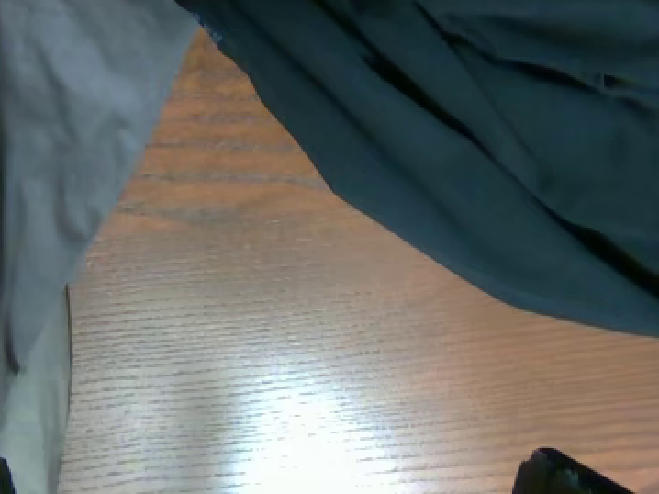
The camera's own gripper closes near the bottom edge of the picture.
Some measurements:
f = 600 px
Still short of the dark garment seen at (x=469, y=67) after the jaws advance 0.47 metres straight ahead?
No.
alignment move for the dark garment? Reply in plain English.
Slide 0.097 metres to the right and 0.035 metres up.
